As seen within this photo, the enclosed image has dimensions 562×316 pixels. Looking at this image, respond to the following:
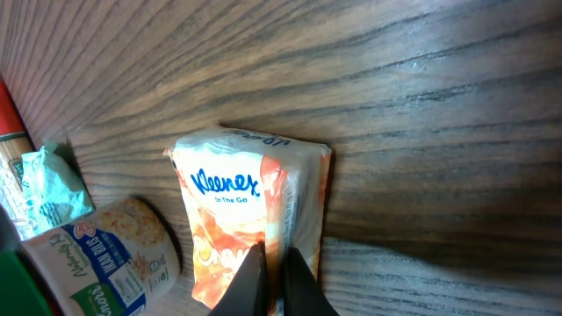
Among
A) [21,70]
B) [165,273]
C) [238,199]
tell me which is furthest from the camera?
[21,70]

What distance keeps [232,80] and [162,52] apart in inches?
1.62

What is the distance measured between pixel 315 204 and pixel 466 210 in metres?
0.041

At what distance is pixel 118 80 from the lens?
0.486ft

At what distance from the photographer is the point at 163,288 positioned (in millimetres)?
165

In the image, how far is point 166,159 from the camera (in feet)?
0.480

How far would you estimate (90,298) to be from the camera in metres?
0.131

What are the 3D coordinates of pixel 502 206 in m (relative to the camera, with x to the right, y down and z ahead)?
(0.053, 0.012, 0.067)

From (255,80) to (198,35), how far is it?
3.0cm

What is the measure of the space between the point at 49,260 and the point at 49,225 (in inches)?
4.53

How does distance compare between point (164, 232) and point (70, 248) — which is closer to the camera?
point (70, 248)

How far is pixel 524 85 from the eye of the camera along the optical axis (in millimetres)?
58

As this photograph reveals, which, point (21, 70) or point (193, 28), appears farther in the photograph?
point (21, 70)

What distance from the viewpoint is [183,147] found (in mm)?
100

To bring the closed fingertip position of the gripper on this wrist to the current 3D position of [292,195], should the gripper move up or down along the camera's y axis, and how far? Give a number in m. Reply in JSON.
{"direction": "up", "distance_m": 0.024}

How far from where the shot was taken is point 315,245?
0.100m

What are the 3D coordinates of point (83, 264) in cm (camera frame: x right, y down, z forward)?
(-9.3, 5.2, 13.5)

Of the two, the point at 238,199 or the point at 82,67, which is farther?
the point at 82,67

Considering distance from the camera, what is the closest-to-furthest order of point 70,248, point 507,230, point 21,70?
point 507,230 → point 70,248 → point 21,70

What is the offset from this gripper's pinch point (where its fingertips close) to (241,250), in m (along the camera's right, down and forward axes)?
(-0.013, -0.001, 0.008)

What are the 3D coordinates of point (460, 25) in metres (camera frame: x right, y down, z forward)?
(0.039, -0.028, 0.060)

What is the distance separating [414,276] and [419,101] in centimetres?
5.3

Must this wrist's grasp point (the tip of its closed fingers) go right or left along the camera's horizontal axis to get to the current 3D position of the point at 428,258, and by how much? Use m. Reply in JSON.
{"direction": "right", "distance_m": 0.043}

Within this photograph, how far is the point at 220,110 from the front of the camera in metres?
0.111

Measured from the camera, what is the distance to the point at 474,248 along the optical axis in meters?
0.073

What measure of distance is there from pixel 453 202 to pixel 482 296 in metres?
0.028

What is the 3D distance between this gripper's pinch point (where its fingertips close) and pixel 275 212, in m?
0.025
